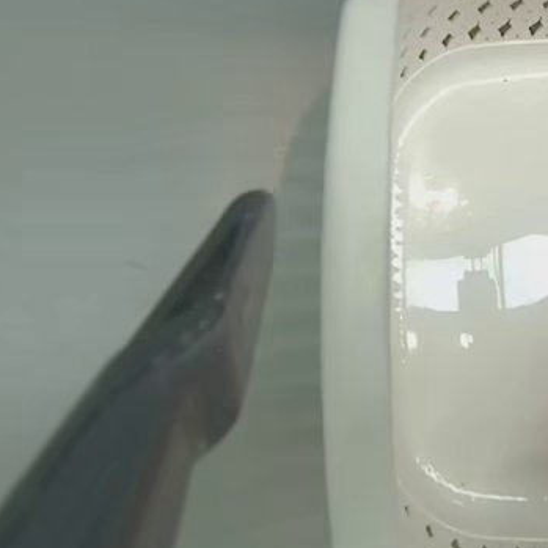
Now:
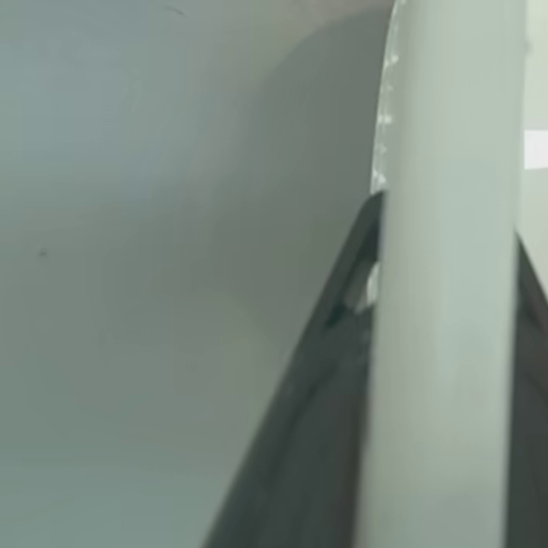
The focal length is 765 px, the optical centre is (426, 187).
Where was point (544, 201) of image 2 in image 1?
[503, 262]
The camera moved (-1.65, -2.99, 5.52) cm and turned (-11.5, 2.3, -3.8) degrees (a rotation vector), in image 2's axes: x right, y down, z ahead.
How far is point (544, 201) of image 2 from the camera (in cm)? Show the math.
In image 1: (503, 262)
Lens distortion: small
Without the rotation = (503, 262) rotated by (11.5, -2.3, 3.8) degrees = (472, 112)
Disparity in y = 112 - 201 = -89 px
Pixels from centre = 112 - 187 = -75 px
Depth = (focal length · move down - pixels from centre · move ahead) / disparity = (765 · (-2.99) - (-75) · 5.52) / (-89) = (-2287.35 - (-414)) / (-89) = -1873.35 / (-89) = 21.0 cm
